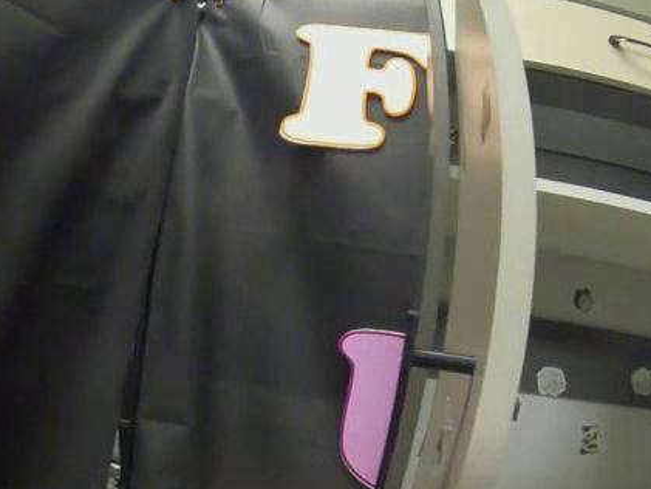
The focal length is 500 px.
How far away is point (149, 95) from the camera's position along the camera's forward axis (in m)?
0.80

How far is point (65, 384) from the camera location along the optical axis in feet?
2.08

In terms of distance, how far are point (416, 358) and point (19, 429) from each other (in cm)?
60.6

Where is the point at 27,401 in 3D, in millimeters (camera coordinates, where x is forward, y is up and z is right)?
(555, -234, -407)

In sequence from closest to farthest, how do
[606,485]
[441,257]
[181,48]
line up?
[441,257]
[606,485]
[181,48]

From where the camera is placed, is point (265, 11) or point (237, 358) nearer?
point (237, 358)

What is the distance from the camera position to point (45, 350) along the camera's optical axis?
590 mm

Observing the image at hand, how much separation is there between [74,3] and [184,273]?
0.54m

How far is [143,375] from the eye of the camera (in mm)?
782

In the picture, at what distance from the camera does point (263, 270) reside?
0.83 meters

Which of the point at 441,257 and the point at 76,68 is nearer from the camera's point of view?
the point at 441,257

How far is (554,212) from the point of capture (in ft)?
1.78

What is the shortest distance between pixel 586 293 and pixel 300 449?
54.1cm

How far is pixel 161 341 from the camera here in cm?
79.8

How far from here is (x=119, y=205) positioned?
75.2 centimetres

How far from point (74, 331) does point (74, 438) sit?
0.19 m

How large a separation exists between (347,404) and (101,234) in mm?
495

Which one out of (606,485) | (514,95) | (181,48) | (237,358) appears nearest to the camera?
(514,95)

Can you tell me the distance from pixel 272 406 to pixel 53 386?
36.1 centimetres

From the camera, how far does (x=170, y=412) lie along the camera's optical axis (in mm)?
771

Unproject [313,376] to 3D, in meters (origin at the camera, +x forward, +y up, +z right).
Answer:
(0.772, -0.240, -0.016)

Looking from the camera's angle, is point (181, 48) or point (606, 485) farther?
point (181, 48)

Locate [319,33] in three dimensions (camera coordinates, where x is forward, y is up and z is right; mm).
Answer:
(893, 471, 13)
